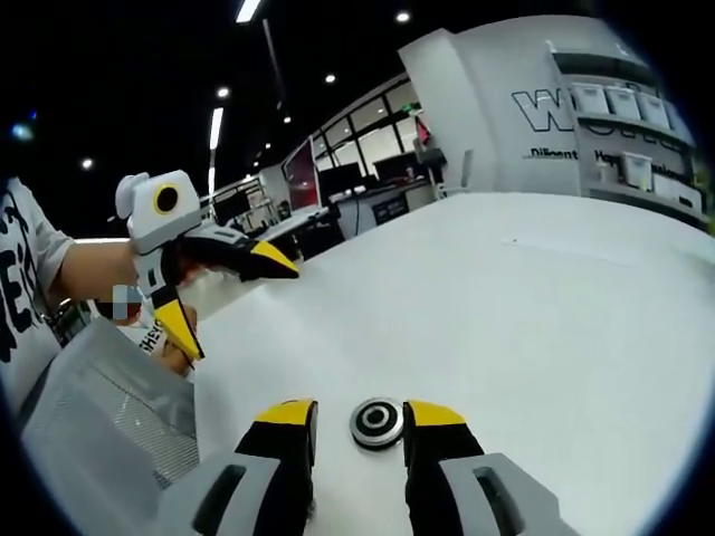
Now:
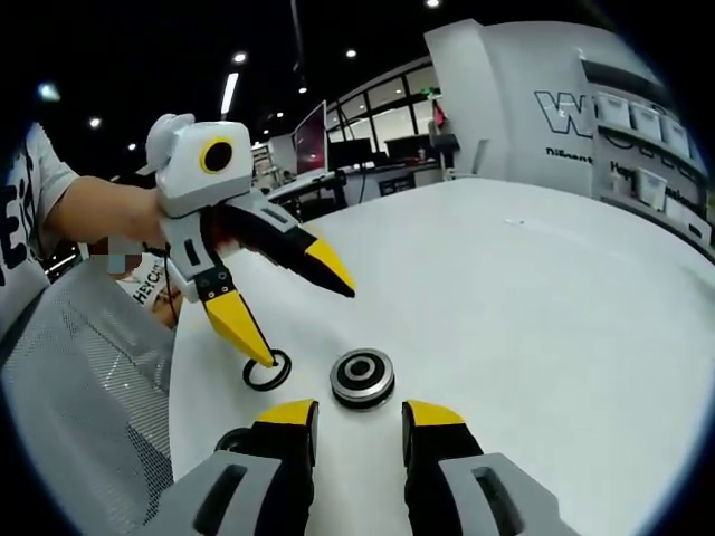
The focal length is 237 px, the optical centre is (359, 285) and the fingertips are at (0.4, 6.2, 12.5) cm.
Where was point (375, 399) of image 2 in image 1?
[390, 442]
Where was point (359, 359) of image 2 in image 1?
[374, 408]
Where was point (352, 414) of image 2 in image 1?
[370, 455]
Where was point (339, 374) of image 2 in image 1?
[357, 422]
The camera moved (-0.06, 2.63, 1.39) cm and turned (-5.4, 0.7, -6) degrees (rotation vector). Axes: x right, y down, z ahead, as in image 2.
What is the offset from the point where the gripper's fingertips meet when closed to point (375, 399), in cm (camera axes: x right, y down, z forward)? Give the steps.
Same point in image 1: (390, 442)
Lens distortion: too large to triangulate
Depth by eye ≈ 13.3 cm
Right of the camera ≈ 1.0 cm
Down from the camera ≈ 7.0 cm
From the fingertips = (right, down, depth) − fingertips = (1.0, 7.0, 13.3) − (0.4, 6.2, 12.5) = (0.6, 0.8, 0.8) cm
Between the fingers? maybe
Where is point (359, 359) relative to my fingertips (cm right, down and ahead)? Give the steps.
Same point in image 1: (374, 408)
Lens distortion: too large to triangulate
Depth by eye ≈ 15.3 cm
Right of the camera = (x − centre x) × depth / focal length = (359 − 359) × 15.3 / 237 = 0.0 cm
Down from the camera = (y − centre y) × depth / focal length = (359 − 285) × 15.3 / 237 = 4.8 cm
From the fingertips = (right, down, depth) − fingertips = (0.0, 4.8, 15.3) − (0.4, 6.2, 12.5) = (-0.4, -1.4, 2.8) cm
Between the fingers? no
